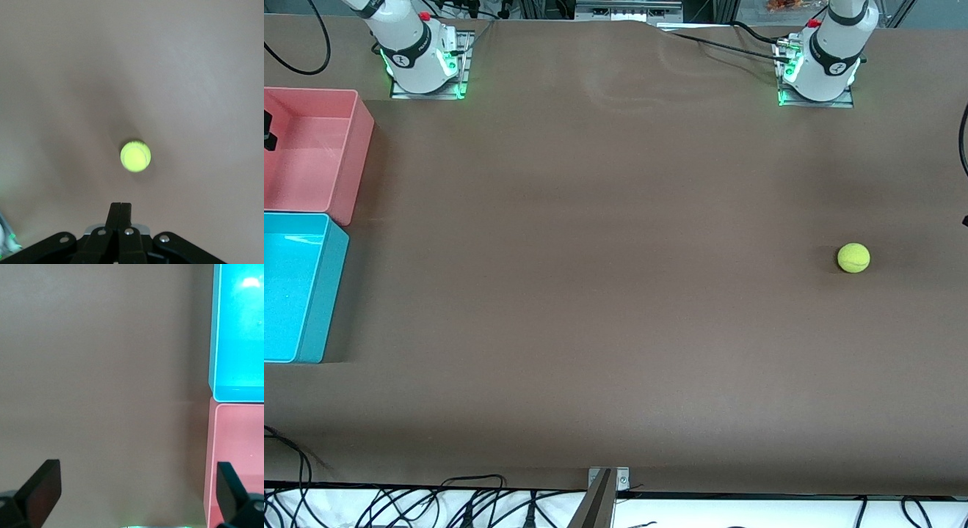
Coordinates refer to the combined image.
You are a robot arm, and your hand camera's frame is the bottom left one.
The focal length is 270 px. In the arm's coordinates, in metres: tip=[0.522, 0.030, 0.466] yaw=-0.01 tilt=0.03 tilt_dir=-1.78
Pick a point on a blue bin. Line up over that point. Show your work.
Blue bin: at (214, 321)
Spot straight below the gripper: (153, 366)
Gap right in the picture ≈ 0.132 m
Gap up in the picture ≈ 0.102 m
Picture right, in the arm's axes = (cos(yaw), sin(yaw)) = (cos(-0.01), sin(-0.01)) = (1.000, -0.010)
Picture up, in the arm's axes = (-sin(yaw), cos(yaw)) = (0.010, 1.000)
Move = gap right × picture right + gap up × picture up = 0.132 × (1.000, -0.010) + 0.102 × (0.010, 1.000) = (0.133, 0.101) m
New position = tip + move = (0.522, 0.030) + (0.133, 0.101) = (0.655, 0.131) m
Distance to move = √(0.133² + 0.101²) = 0.167 m
Lined up before the move (within 0.02 m)? 0.167 ≥ 0.02, so no
